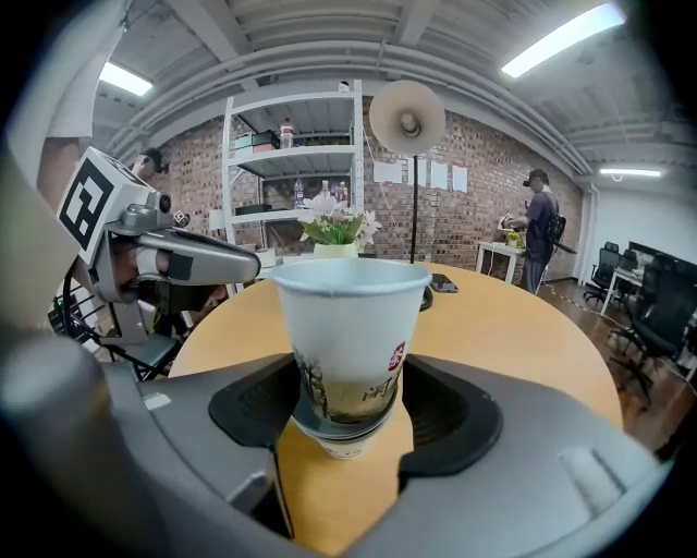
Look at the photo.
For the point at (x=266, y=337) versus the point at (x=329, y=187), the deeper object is the point at (x=329, y=187).
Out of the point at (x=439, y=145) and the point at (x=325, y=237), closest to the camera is the point at (x=325, y=237).
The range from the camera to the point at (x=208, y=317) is 1.0 feet.
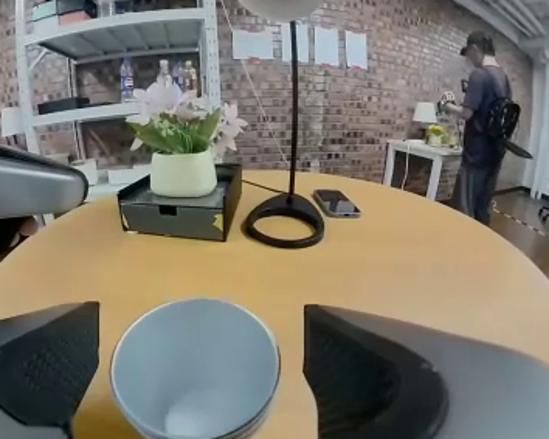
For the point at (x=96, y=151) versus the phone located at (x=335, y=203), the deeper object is the point at (x=96, y=151).
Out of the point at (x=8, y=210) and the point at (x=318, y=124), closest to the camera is the point at (x=8, y=210).
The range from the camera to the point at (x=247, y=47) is 4.5 feet.
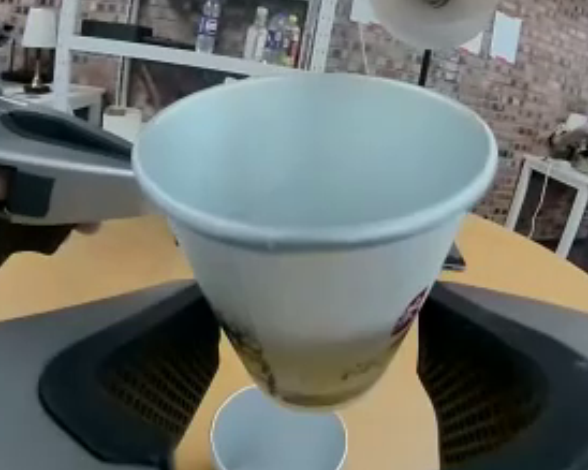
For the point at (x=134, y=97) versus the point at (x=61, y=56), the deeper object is the point at (x=134, y=97).
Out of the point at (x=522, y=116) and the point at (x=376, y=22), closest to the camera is the point at (x=376, y=22).
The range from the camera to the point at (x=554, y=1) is 4.3 feet.
